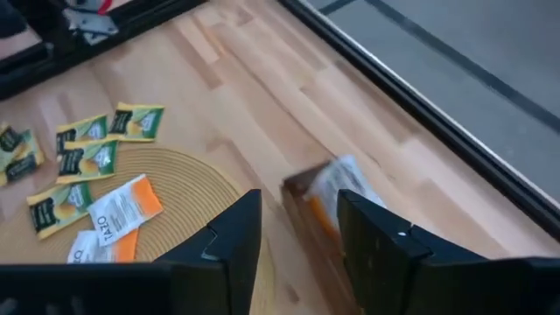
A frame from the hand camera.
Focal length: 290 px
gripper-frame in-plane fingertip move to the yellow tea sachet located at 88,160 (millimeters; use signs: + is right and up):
(-274, -89)
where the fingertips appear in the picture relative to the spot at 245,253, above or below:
above
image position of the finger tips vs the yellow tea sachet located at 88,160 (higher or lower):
lower
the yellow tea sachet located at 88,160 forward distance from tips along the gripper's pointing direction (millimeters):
269
